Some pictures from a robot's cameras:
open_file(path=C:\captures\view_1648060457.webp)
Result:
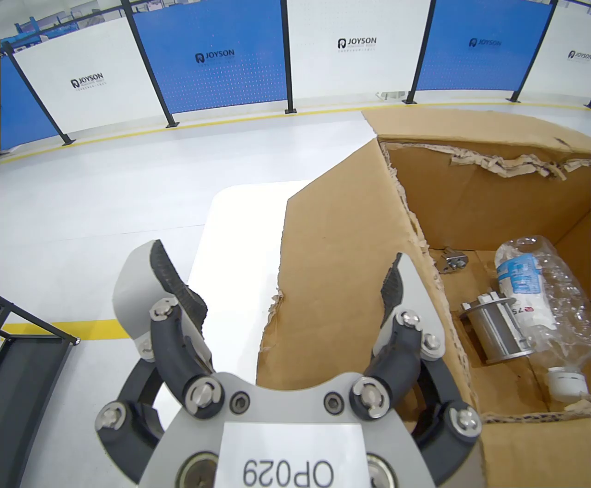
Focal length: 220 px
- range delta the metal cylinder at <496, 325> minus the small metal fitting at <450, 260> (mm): -80
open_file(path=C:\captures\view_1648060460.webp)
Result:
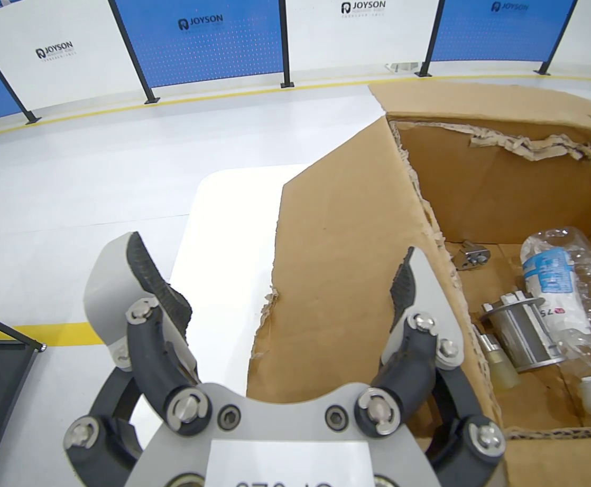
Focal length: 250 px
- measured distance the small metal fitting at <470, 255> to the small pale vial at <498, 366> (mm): 128
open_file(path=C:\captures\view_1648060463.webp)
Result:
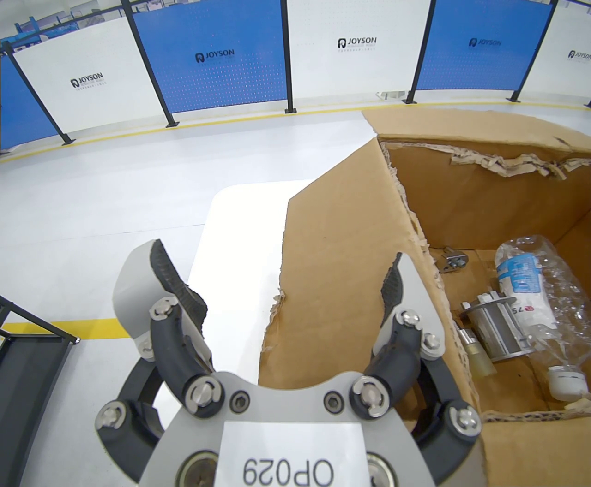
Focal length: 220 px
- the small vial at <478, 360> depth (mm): 200
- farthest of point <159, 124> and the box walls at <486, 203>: point <159, 124>
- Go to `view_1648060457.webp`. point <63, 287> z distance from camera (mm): 1191
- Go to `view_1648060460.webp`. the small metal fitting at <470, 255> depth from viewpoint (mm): 296
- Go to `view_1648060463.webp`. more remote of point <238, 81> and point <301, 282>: point <238, 81>
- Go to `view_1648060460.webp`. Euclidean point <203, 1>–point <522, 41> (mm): 3252
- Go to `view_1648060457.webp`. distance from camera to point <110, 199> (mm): 1715
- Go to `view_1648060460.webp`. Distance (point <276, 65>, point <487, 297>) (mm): 2931
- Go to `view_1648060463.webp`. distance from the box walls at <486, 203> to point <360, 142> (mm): 2046
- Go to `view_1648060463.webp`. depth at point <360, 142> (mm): 2022
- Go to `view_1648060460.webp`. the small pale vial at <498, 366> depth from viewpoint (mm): 210
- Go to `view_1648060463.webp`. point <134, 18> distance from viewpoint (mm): 1865
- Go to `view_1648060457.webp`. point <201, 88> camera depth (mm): 2399
